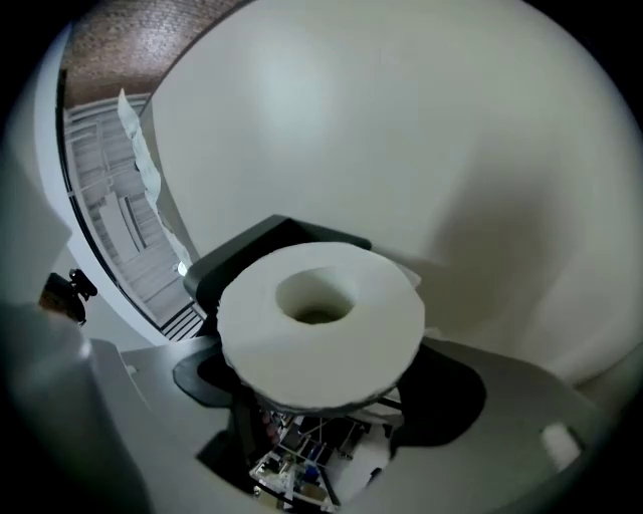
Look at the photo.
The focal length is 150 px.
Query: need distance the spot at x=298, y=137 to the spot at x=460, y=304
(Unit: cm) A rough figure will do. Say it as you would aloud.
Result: Twenty-one centimetres.
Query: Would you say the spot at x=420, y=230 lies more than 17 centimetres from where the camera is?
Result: Nope.
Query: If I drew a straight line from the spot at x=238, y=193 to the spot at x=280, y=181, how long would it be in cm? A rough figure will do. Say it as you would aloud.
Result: Six centimetres.
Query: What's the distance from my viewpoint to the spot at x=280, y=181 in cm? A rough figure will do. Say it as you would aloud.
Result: Twelve centimetres.
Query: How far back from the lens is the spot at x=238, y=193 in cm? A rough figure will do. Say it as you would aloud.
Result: Fifteen centimetres.
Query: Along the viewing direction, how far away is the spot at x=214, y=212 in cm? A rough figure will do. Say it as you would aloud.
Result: Nineteen centimetres.
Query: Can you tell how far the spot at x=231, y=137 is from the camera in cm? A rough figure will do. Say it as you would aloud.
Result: Eleven centimetres.
